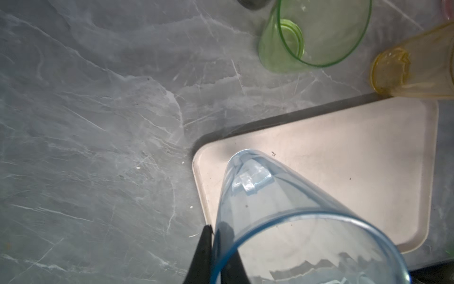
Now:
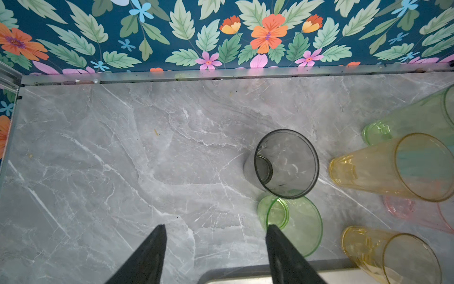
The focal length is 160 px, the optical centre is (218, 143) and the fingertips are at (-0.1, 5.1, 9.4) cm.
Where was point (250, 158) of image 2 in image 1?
out of view
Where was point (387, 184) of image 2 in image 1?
out of view
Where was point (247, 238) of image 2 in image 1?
[247, 90]
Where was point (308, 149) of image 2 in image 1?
out of view
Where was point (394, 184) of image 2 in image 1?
out of view
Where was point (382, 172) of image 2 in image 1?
out of view
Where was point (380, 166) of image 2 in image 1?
out of view
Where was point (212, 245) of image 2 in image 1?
[203, 106]
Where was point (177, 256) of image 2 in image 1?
[160, 127]
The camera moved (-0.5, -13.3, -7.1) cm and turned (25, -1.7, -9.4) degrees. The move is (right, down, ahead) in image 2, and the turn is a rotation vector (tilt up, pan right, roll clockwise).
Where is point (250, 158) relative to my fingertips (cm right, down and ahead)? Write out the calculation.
Match in image 1: out of view, so can't triangulate
Estimated depth ≈ 23.5 cm
Right of the camera = (x - centre x) · depth / focal length = (250 - 218) · 23.5 / 160 = 4.7 cm
Down from the camera = (y - centre y) · depth / focal length = (158 - 143) · 23.5 / 160 = 2.2 cm
From the fingertips = (right, down, depth) - fingertips = (4.7, 2.2, 23.5) - (-0.1, 5.1, 9.4) = (4.8, -2.9, 14.1) cm
If I closed now, would that point be between the fingertips? no
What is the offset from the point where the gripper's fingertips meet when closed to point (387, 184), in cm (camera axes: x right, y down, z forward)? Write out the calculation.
Match in image 1: out of view, so can't triangulate
Estimated depth ≈ 22.0 cm
Right of the camera ≈ 23.5 cm
Down from the camera ≈ 5.3 cm
From the fingertips = (right, down, depth) - fingertips = (23.5, 5.3, 22.0) - (-0.1, 5.1, 9.4) = (23.6, 0.2, 12.6) cm
If I closed now, would that point be between the fingertips? no
